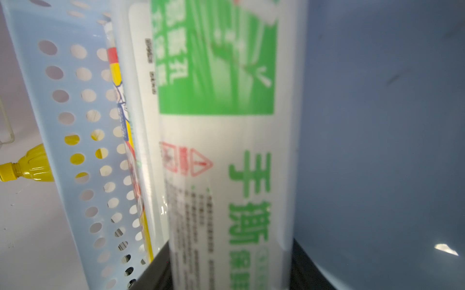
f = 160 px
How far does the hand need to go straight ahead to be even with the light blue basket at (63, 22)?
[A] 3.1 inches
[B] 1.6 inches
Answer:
A
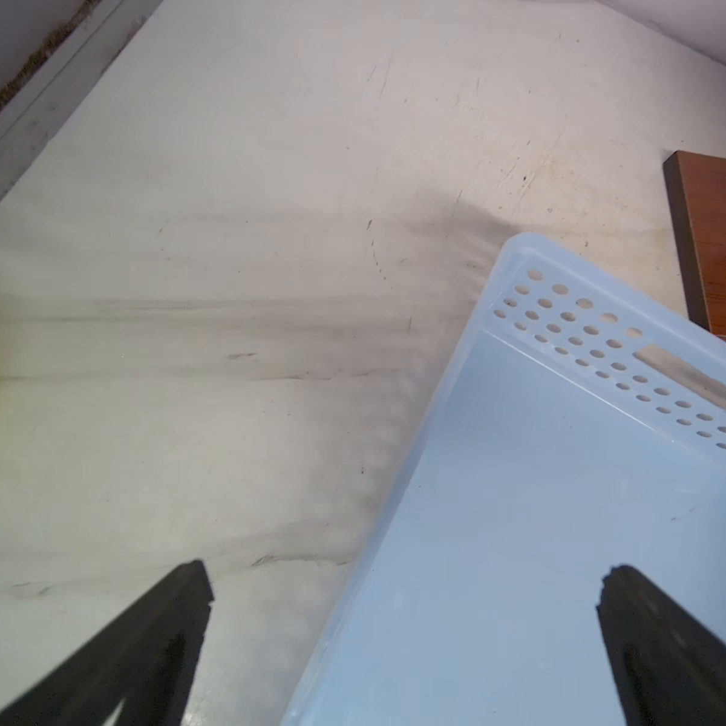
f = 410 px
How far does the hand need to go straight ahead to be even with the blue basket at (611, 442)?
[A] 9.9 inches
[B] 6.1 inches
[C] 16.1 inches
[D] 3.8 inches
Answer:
B
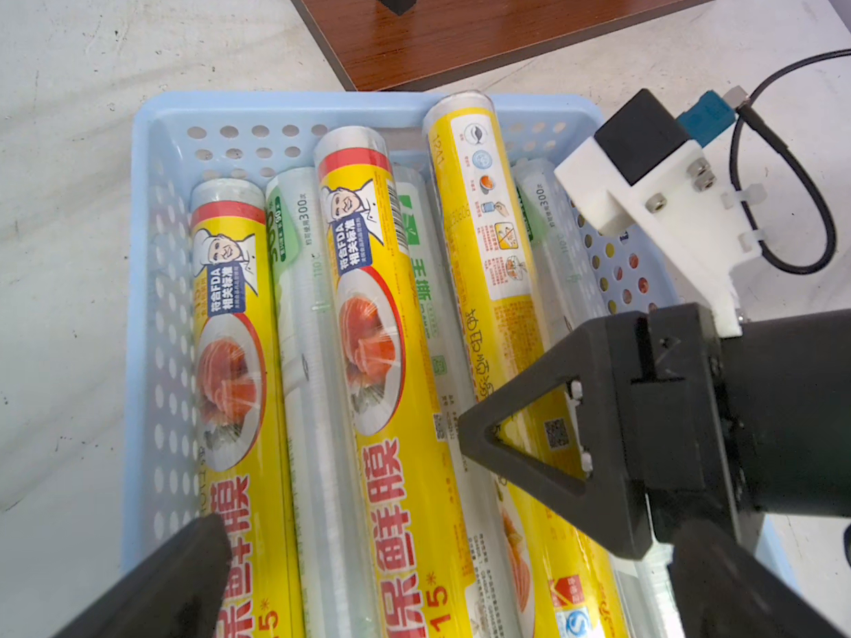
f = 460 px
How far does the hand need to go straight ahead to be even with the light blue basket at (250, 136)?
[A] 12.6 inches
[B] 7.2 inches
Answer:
B
